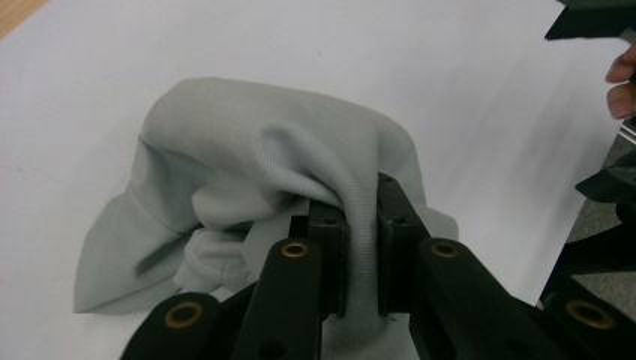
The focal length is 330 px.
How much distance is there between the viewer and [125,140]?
10.48 inches

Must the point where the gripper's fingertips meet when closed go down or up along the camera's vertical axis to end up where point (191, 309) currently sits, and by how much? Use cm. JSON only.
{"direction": "down", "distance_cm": 1.8}

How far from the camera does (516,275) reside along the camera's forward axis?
27.0 centimetres

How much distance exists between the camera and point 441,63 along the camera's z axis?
31.1 centimetres

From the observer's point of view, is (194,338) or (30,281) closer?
(194,338)

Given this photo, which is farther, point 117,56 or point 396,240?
point 117,56

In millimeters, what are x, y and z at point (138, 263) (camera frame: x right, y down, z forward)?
(-117, 55, 212)

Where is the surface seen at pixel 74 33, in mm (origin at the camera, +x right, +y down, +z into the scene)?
(-213, -128, 283)

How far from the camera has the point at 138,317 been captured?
237 millimetres

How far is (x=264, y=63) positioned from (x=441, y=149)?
0.18 metres

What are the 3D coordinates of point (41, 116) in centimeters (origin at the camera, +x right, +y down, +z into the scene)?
(-22.6, -5.2, 26.4)

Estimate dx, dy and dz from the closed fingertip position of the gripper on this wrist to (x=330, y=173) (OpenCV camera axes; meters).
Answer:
(-0.007, -0.008, -0.022)

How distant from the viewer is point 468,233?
274 millimetres

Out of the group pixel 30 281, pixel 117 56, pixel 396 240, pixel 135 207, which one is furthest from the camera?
pixel 117 56

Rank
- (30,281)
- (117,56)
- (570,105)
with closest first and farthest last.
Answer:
1. (30,281)
2. (117,56)
3. (570,105)

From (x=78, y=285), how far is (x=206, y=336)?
0.24 m

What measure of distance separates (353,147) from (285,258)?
1.57 inches

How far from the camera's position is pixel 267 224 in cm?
13.0

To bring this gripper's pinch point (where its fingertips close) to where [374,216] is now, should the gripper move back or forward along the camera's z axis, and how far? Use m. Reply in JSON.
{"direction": "back", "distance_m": 0.022}

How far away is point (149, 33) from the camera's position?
0.953 feet

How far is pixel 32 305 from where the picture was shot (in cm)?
23.2

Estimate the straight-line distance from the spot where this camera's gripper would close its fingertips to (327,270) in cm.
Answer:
3.5

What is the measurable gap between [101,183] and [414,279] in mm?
265

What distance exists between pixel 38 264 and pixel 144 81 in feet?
0.54

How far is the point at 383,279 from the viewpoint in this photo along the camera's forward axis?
83mm

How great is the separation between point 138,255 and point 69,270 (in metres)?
0.08
